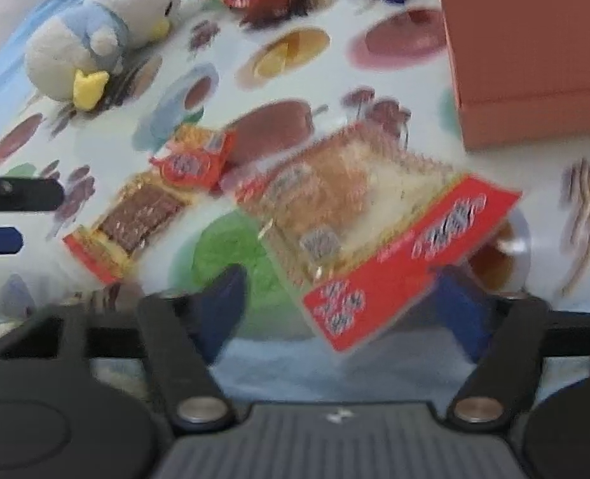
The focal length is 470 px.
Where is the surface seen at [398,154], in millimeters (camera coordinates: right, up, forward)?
(64, 52, 284)

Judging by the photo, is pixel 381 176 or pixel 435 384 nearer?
pixel 435 384

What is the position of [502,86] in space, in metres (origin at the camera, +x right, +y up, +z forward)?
(0.109, 0.079, 0.221)

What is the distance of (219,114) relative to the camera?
1.262ft

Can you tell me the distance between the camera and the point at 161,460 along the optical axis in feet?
0.176

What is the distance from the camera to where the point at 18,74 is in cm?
71.5

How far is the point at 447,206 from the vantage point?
0.701 ft

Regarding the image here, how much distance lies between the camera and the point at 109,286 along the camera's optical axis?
299 millimetres

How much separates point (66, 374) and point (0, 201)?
188 mm

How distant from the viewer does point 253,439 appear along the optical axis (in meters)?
0.056

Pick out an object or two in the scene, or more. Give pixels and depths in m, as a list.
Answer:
- larger red-edged packet (373, 226): 0.237 m

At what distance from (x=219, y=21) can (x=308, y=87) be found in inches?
8.81

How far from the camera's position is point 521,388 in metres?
0.062

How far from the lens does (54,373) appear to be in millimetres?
65

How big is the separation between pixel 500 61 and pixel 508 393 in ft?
0.655

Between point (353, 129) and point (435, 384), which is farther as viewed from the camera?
point (353, 129)

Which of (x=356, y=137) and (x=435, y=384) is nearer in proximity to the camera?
(x=435, y=384)

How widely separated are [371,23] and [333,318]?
301mm
